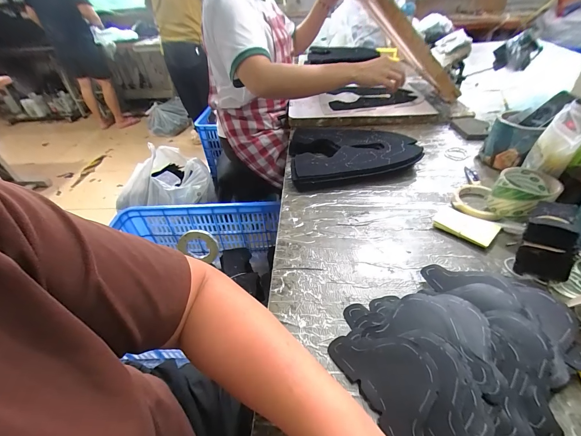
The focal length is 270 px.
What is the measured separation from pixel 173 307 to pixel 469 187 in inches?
22.74

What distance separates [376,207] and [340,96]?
1.781 feet

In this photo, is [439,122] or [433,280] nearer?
[433,280]

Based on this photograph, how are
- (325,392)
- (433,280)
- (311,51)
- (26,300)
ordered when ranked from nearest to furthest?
(26,300)
(325,392)
(433,280)
(311,51)

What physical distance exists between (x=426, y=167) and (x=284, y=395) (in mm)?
602

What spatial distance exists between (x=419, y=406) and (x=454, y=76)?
88.8cm

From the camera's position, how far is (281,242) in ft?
1.578

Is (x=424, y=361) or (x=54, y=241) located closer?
(x=54, y=241)

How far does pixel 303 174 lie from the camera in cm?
58.8

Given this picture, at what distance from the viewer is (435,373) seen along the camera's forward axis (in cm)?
28.9

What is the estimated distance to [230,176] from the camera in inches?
41.80

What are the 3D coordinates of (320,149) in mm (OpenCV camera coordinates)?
(73, -166, 663)

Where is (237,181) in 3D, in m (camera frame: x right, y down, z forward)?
(-0.207, -0.143, 1.062)

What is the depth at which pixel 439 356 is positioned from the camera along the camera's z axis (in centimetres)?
29.8

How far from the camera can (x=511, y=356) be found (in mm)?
298

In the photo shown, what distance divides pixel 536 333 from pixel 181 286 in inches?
15.32

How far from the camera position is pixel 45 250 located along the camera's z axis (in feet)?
0.603

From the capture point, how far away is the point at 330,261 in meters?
0.449

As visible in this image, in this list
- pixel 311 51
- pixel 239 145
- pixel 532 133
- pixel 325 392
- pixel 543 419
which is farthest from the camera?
pixel 311 51

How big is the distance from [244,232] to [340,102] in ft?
1.787

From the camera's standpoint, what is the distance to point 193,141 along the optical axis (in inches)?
96.85

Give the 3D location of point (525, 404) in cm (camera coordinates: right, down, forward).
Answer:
(23.9, 19.0, 27.8)

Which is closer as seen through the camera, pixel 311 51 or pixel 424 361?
pixel 424 361
